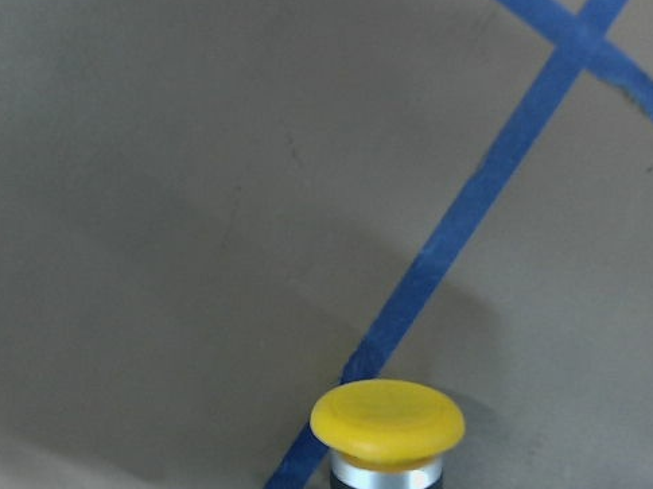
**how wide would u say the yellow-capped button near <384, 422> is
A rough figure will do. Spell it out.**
Four centimetres

